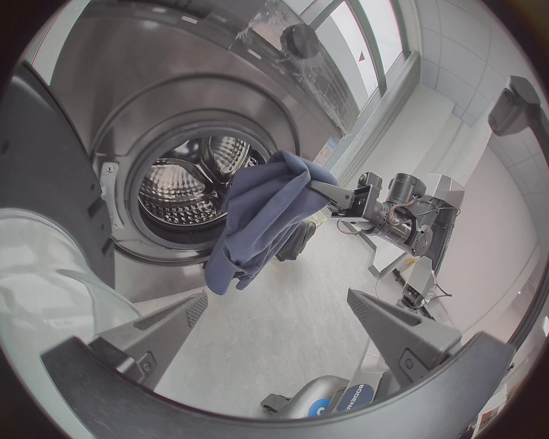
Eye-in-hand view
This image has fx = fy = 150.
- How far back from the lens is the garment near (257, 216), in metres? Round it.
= 0.20
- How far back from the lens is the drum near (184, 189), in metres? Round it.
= 0.54
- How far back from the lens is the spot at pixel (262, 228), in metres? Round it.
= 0.20
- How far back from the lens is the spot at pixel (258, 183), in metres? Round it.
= 0.21
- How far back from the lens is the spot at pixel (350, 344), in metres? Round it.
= 0.69
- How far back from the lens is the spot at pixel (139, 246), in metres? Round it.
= 0.25
